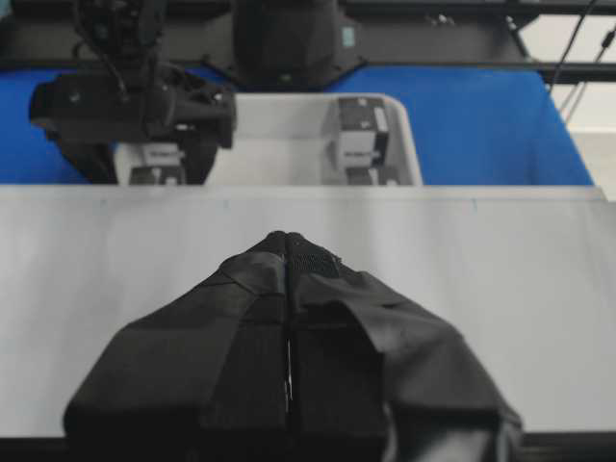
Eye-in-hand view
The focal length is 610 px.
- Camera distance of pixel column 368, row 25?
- 81.5 centimetres.
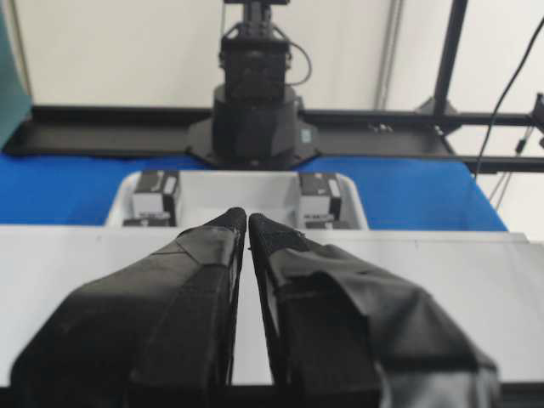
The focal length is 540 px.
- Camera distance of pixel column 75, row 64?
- 119.3 centimetres.
